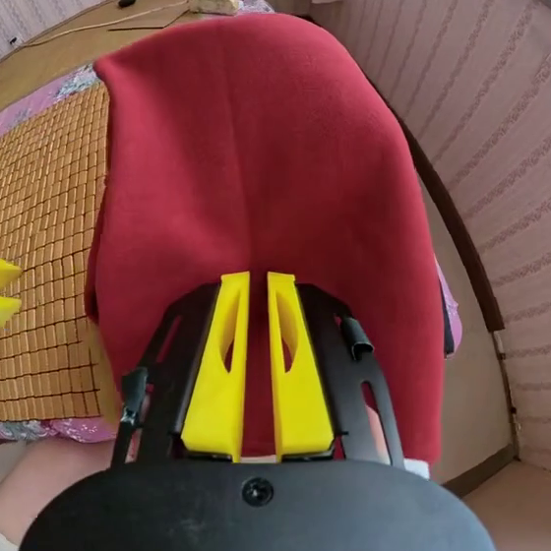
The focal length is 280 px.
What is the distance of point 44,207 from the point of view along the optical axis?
0.429 m

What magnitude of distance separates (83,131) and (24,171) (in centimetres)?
18.3

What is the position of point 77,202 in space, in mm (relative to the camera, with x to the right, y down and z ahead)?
(-373, -139, 428)

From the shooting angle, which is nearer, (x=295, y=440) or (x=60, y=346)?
(x=295, y=440)

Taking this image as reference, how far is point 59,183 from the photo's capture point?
445 millimetres

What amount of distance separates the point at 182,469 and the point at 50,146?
0.765 meters

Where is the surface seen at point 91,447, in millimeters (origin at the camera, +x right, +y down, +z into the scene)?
(-294, 281, 335)

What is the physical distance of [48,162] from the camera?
0.466 meters

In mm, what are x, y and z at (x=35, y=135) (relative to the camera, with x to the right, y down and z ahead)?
(-632, -376, 503)

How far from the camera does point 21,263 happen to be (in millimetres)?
390

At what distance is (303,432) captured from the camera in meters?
0.061

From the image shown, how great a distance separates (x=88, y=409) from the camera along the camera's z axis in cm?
32.4

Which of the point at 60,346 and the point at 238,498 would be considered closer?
the point at 238,498

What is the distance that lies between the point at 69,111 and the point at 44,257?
433mm

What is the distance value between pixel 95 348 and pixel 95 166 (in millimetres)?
355

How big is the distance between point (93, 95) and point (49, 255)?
0.461m

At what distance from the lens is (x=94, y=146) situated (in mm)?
471

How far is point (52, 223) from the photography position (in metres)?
0.416

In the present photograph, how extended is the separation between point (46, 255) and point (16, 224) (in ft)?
0.498

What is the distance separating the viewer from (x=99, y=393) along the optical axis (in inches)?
13.11
